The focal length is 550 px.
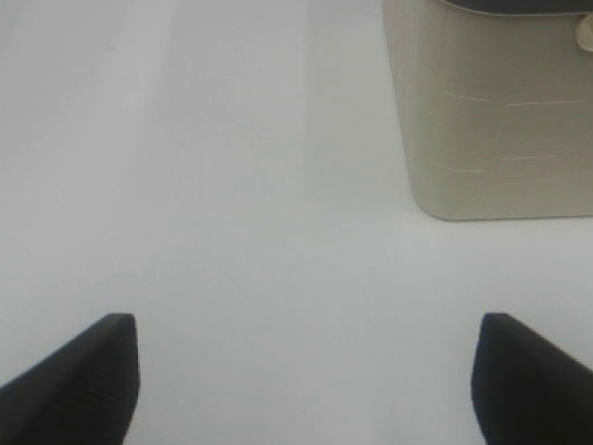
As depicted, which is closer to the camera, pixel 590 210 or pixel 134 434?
pixel 134 434

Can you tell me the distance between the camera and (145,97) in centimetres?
49.2

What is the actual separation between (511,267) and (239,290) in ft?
0.59

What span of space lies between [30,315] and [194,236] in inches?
4.48

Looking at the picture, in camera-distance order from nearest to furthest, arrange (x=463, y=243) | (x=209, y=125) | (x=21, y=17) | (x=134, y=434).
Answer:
(x=134, y=434) < (x=463, y=243) < (x=209, y=125) < (x=21, y=17)

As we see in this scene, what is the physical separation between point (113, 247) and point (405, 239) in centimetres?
20.4

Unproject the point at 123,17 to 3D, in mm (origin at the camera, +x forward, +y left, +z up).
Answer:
(577, 180, 214)

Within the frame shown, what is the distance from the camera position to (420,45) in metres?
0.30

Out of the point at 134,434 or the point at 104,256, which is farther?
the point at 104,256

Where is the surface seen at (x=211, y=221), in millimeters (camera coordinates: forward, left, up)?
(400, 61, 1)

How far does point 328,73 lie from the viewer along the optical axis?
0.50 metres

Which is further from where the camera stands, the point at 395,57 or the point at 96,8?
the point at 96,8

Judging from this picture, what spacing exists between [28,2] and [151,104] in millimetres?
243

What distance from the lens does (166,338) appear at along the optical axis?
13.55 inches

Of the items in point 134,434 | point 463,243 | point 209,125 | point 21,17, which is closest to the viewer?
point 134,434

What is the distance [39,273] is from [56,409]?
1.065ft

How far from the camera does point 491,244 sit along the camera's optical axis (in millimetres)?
374

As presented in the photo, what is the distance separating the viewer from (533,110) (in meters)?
0.30

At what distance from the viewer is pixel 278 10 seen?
57.0cm

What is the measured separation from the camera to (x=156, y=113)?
47.8 centimetres

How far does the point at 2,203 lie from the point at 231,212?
0.17 metres

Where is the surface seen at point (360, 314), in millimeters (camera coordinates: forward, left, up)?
(347, -40, -57)

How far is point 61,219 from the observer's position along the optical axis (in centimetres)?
40.8
